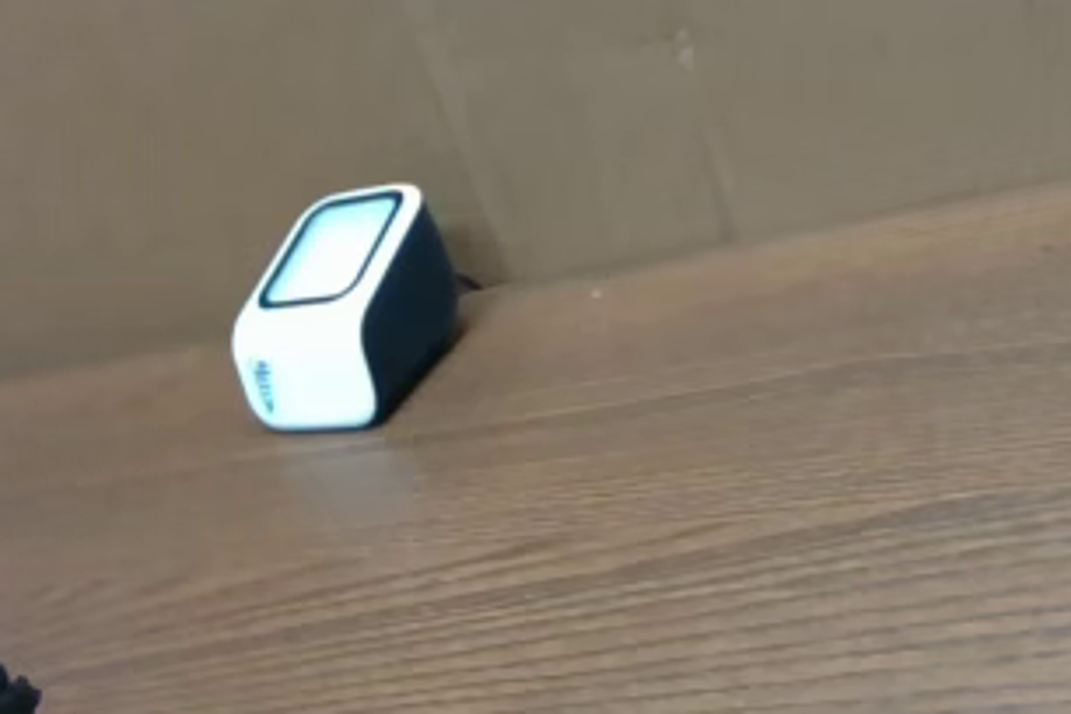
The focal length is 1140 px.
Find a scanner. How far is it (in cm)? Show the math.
Location: (341, 313)
Opposite edges: (256, 414), (433, 219)
Span in pixels = √((433 - 256)² + (414 - 219)²) = 263 px
Real span ≈ 14.0 cm
Distance = focal length · real span / span in pixels = 1140 · 14.0 / 263 = 60.7 cm
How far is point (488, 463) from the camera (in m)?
0.52
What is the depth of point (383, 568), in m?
0.47
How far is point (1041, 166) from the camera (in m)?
0.59
